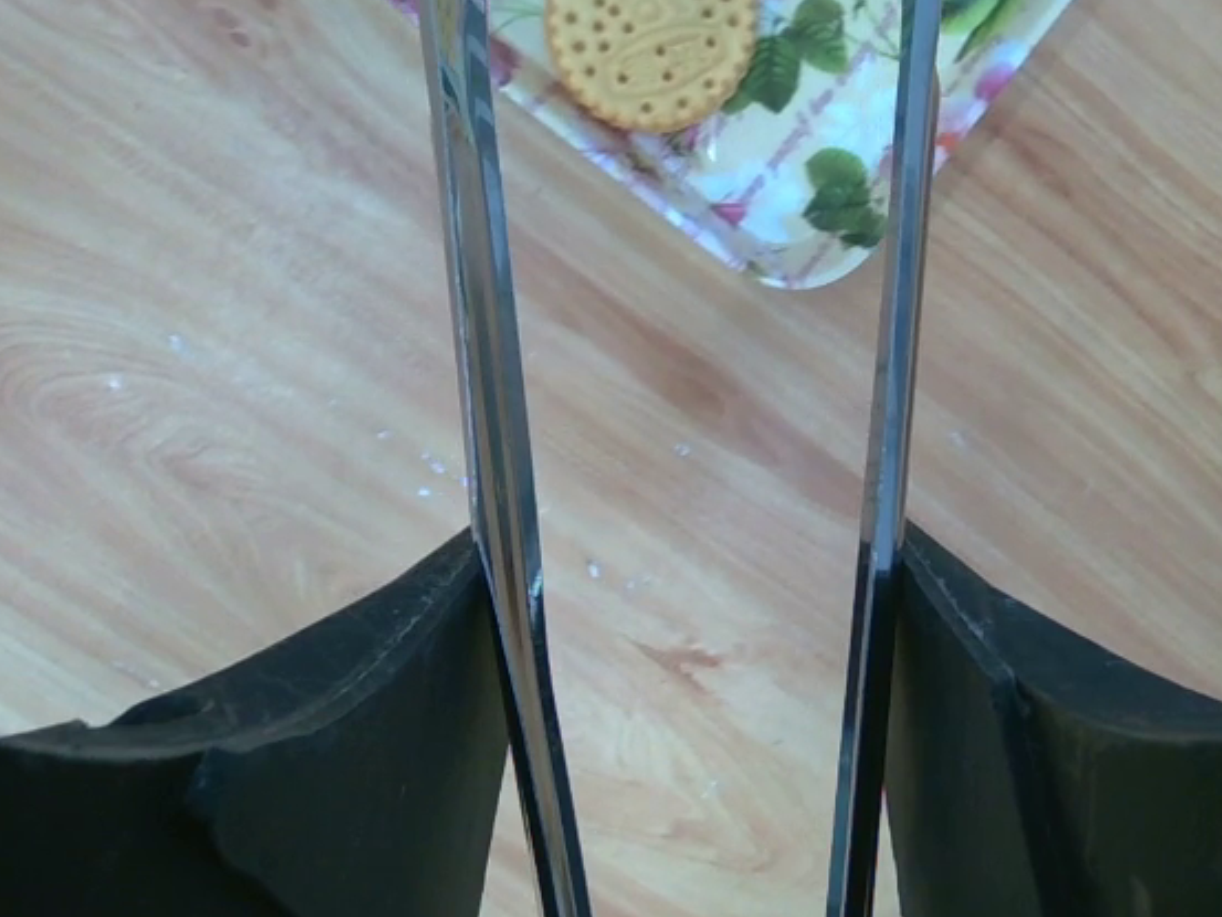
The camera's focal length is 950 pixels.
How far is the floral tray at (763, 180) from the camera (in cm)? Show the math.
Actual size ≈ 9.4 cm
Edges: (504, 91), (893, 91)
Apparent size = 893 − 504 = 389 px
Depth = focal length × actual size / apparent size = 950 × 9.4 / 389 = 23.0 cm
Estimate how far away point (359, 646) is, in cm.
9.1
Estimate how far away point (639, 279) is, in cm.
24.0
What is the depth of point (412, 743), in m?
0.092
